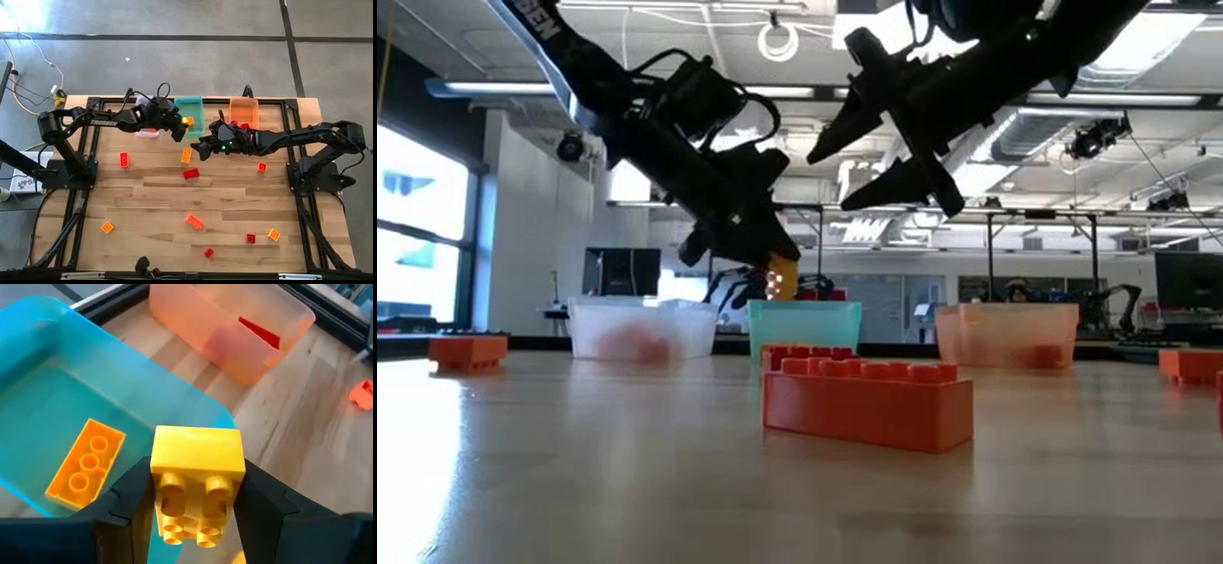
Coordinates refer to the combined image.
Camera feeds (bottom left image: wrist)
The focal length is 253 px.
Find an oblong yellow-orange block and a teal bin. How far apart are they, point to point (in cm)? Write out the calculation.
Oblong yellow-orange block: at (87, 469), depth ≈ 18.0 cm
Teal bin: at (12, 369), depth ≈ 21.0 cm
Difference across the image ≈ 10.7 cm
Depth difference = 21.0 − 18.0 = 3.0 cm
Straight-line distance = √(difference across the image² + depth difference²) = √(10.7² + 3.0²) = 11.1 cm
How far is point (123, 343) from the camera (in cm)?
19.4
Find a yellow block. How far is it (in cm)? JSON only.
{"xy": [196, 481], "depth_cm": 8.7}
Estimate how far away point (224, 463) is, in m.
0.09
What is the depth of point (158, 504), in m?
0.10
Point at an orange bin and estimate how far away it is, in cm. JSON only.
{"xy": [231, 327], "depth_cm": 26.2}
